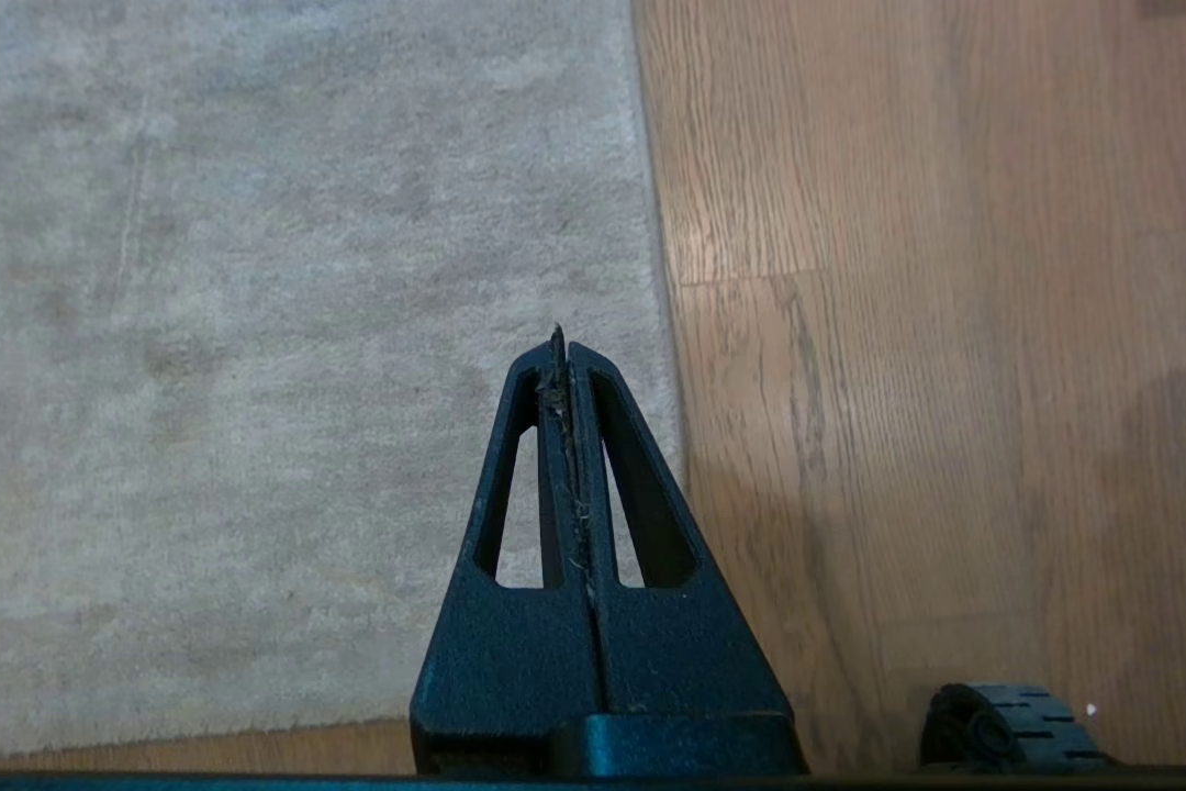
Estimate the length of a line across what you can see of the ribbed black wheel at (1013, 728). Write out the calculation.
Real size ≈ 11.8 cm
Opposite edges: (924, 728), (1084, 728)
Apparent size = 1084 − 924 = 160 px
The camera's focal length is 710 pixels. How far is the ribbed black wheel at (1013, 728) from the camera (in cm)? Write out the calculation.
Distance = focal length × real size ÷ apparent size = 710 × 11.8 ÷ 160 = 52.4 cm
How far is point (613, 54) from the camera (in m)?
0.63
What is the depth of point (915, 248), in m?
0.61
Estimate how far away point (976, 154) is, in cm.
61.0
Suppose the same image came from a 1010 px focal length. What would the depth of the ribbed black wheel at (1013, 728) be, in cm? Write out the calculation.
Distance = focal length × real size ÷ apparent size = 1010 × 11.8 ÷ 160 = 74.5 cm
